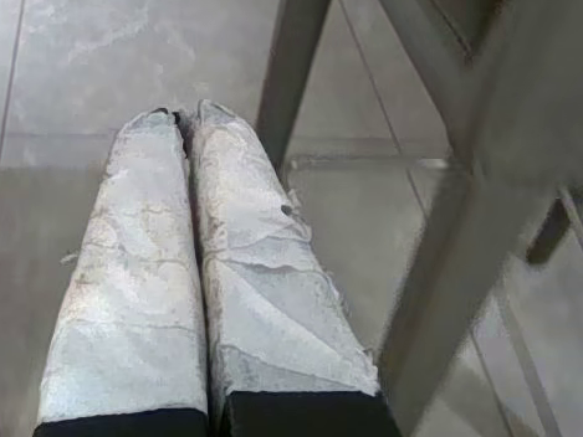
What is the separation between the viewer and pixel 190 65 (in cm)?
132.6

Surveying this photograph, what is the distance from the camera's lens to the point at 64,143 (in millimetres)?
1148

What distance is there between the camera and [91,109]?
121.2 cm

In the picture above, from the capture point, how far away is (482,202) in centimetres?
43.8

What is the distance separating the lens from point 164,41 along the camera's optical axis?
1361 millimetres

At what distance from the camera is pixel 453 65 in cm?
43.9

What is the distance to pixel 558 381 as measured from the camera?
3.316 feet

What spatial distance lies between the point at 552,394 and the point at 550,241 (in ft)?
0.658

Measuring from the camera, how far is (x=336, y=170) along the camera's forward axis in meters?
1.200

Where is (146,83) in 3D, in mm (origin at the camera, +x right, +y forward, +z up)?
(-232, 1277, 216)

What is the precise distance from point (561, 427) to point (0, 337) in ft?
2.051

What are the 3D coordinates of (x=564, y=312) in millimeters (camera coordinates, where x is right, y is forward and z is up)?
(322, 1086, -112)

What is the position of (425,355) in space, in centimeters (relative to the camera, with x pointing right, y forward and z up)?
(7.7, 52.3, -8.2)

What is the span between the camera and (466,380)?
988 millimetres
